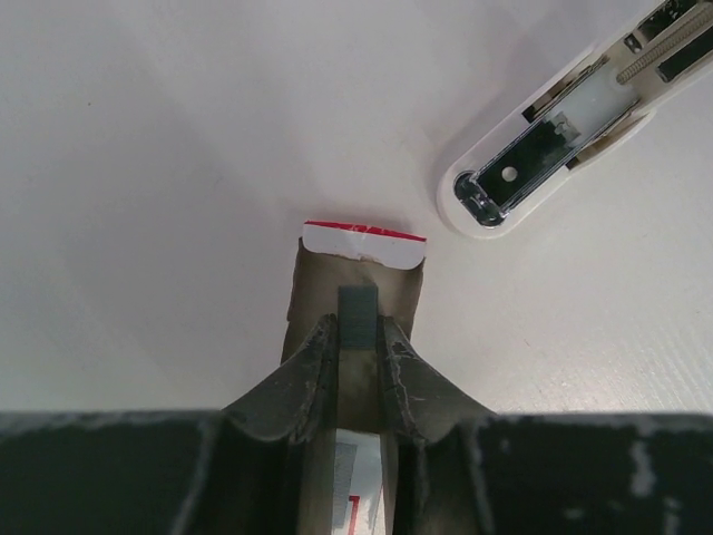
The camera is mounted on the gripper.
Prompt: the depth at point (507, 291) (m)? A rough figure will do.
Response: 0.15 m.

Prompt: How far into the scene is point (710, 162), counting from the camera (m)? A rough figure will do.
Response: 0.15 m.

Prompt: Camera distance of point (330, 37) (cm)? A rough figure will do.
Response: 15 cm.

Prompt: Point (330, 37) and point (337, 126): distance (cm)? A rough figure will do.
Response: 3 cm.

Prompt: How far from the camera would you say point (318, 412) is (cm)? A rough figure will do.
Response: 8 cm.

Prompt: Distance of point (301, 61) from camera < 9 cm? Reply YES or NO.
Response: NO.

